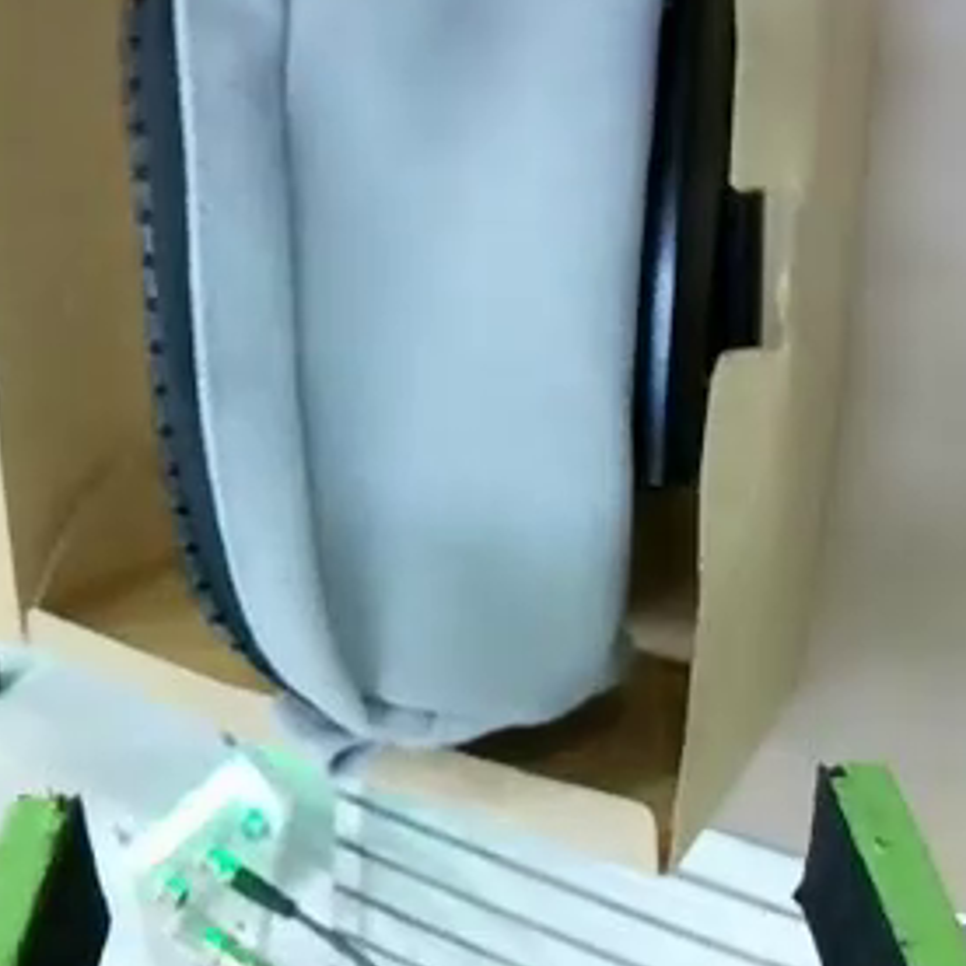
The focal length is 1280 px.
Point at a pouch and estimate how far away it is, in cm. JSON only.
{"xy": [411, 218], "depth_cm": 22.7}
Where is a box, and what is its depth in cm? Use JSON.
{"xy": [778, 330], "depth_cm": 20.6}
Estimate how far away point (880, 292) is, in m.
0.26
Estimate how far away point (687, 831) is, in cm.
24.4
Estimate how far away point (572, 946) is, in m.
0.56
